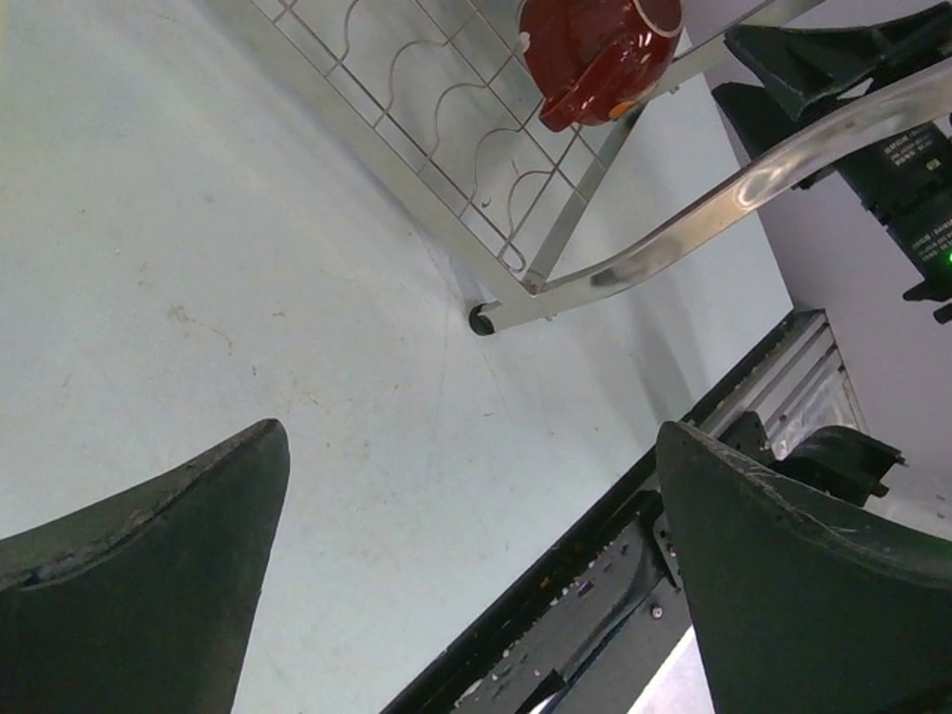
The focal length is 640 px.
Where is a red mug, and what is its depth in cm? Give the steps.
Position in the image: (601, 43)
Opposite edges: (527, 65), (667, 65)
Apparent size = 667 − 527 = 140 px
Physical size ≈ 10.3 cm
Depth = focal length × physical size ÷ apparent size = 640 × 10.3 ÷ 140 = 47.1 cm
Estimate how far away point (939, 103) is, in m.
0.258
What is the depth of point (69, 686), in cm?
7.1
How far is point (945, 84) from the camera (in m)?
0.251
